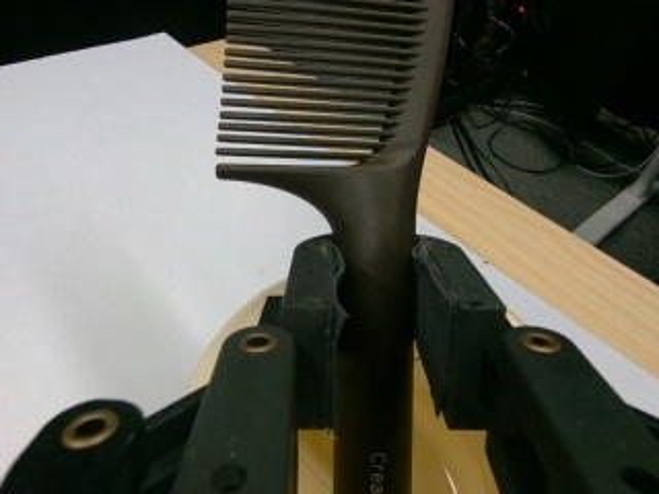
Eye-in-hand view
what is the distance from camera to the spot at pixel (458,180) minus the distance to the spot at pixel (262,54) ~26.8 centimetres
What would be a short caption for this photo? Gripper holding a dark comb upright
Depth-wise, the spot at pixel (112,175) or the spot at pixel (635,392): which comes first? the spot at pixel (635,392)
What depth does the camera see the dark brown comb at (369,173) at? ~8.4 centimetres
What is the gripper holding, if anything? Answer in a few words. A dark brown comb
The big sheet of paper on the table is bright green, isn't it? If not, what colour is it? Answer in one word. White
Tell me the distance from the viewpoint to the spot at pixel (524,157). ~150.9 centimetres
